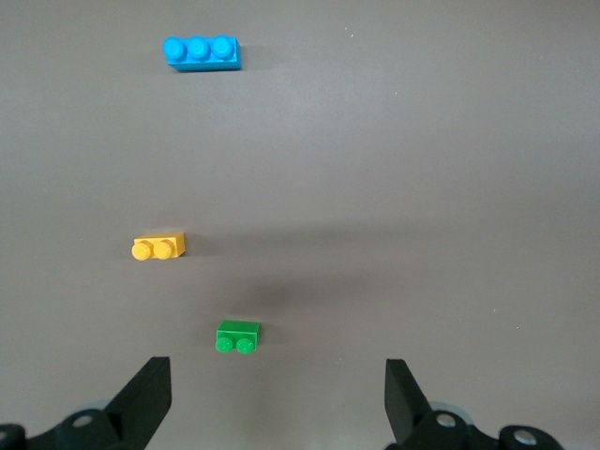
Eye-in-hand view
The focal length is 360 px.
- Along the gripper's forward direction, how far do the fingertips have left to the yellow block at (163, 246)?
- approx. 36.2 centimeters
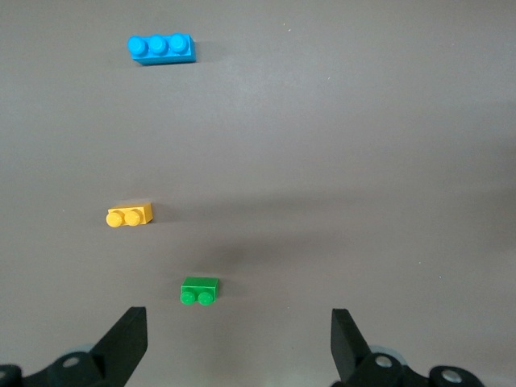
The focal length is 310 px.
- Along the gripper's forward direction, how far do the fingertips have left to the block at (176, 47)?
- approx. 33.7 centimeters
